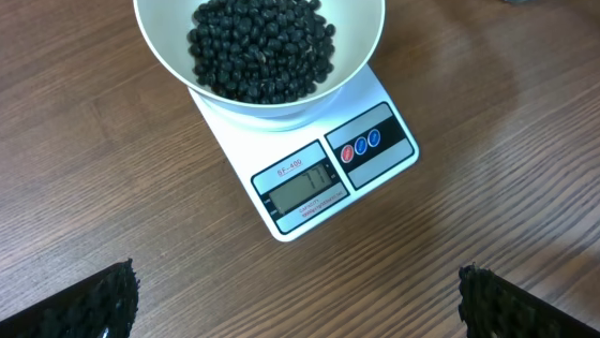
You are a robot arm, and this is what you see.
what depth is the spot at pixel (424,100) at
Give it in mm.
342 mm
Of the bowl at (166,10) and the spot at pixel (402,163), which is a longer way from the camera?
the spot at pixel (402,163)
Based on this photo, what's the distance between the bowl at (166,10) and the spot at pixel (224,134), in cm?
10.1 cm
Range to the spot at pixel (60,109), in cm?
30.2 cm
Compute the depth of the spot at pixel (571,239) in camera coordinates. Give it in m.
0.331 m
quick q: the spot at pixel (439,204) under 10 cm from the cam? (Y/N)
N
